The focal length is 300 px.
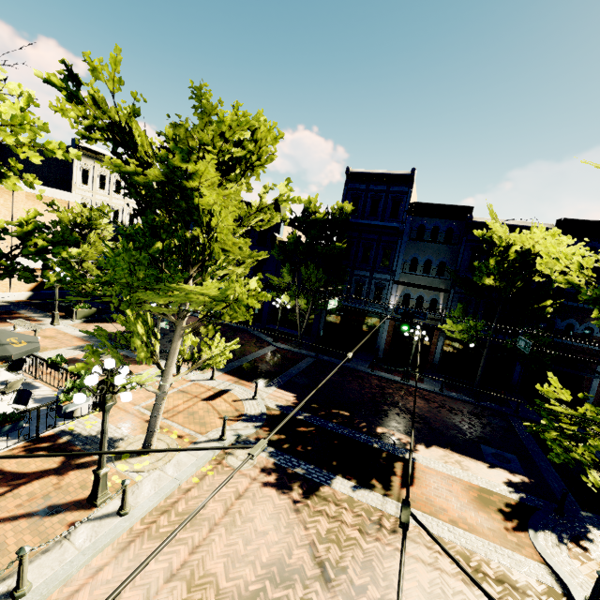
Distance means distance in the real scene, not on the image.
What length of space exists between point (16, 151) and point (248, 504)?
29.5 feet

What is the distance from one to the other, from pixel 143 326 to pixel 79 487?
436cm

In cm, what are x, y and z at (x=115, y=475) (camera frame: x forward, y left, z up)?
(829, 509, -486)

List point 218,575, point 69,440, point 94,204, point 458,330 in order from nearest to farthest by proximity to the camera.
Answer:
point 218,575 → point 69,440 → point 458,330 → point 94,204

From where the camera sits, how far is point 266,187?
8023 mm

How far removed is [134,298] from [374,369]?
1710 centimetres

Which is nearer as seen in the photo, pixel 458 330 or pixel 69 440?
pixel 69 440

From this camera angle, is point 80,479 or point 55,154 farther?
point 80,479

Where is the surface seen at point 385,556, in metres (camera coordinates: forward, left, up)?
(7.41, -2.12, -6.33)

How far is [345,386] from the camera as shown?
1738cm

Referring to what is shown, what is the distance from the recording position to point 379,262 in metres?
24.3

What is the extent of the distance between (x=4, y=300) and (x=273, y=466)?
2559cm

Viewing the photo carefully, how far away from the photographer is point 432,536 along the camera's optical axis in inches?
82.4

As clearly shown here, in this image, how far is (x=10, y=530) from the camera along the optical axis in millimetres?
6484

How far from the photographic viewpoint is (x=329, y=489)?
927 centimetres

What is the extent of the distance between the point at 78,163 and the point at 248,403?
2770 cm

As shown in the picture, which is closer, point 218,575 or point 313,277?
point 218,575

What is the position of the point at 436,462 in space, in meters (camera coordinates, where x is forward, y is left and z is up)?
(11.54, -5.25, -6.26)

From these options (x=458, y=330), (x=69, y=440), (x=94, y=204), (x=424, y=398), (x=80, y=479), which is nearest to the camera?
(x=80, y=479)

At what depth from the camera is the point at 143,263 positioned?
6.63 metres

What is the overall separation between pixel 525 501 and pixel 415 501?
417 centimetres

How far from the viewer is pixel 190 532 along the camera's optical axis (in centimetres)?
721

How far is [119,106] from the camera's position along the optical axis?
5688 millimetres
